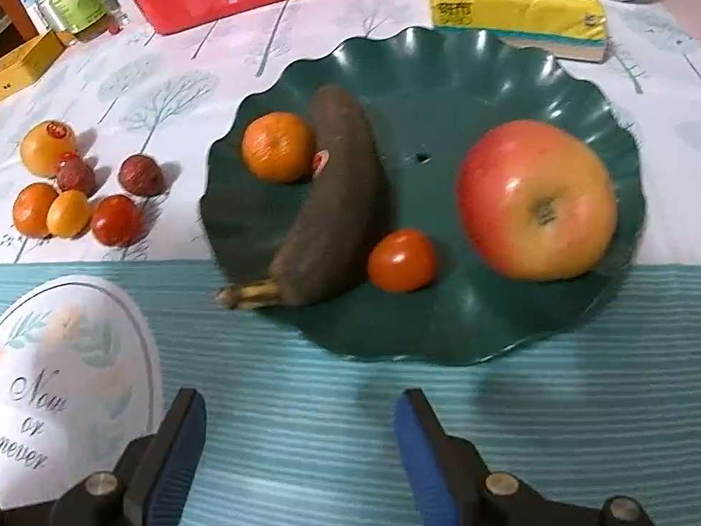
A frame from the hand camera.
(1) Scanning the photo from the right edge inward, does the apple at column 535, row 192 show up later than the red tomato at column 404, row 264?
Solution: No
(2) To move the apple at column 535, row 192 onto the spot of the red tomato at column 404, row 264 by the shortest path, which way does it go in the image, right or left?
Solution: Left
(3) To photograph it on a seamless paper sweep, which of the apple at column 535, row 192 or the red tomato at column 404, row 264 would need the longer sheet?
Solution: The apple
